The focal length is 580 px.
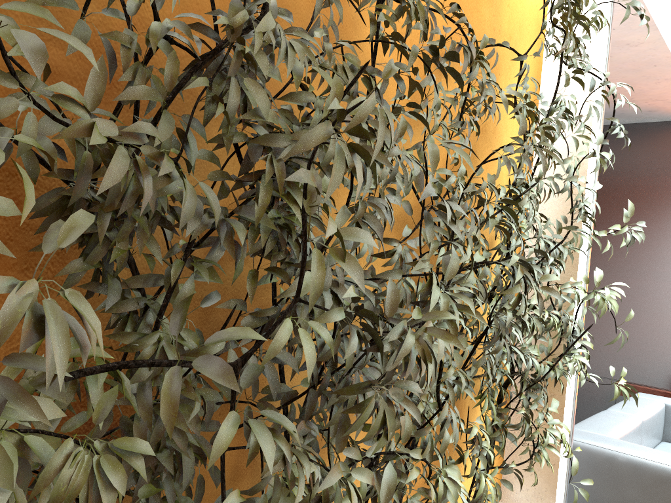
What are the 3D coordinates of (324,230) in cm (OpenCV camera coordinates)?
(-2, -4, 112)

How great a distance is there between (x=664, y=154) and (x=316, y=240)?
16.6 feet

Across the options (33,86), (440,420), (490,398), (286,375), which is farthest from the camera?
(490,398)

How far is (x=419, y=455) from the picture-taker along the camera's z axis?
1.32 meters

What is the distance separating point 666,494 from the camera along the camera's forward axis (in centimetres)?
268

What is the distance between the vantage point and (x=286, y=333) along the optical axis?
791 millimetres

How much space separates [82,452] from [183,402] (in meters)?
0.36

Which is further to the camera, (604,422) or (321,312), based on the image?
(604,422)

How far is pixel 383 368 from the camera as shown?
1201mm

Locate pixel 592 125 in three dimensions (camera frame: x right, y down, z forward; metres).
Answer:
(1.15, -0.56, 2.59)

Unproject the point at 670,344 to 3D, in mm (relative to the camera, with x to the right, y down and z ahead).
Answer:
(2942, 814, 5101)

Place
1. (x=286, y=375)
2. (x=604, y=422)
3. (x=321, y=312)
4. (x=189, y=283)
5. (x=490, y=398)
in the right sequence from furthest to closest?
(x=604, y=422)
(x=490, y=398)
(x=286, y=375)
(x=321, y=312)
(x=189, y=283)

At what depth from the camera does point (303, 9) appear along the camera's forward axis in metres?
1.48

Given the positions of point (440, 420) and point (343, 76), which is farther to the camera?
point (440, 420)

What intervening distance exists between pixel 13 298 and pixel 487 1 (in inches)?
86.5

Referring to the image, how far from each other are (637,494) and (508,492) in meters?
0.64

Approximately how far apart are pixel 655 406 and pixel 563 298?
2.30 meters

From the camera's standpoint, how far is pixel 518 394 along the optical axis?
213cm

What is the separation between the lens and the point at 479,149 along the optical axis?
7.53 ft

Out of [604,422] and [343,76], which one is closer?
[343,76]

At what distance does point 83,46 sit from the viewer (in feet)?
2.08

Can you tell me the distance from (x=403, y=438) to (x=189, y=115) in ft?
2.69

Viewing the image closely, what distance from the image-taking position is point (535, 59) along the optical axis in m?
2.67
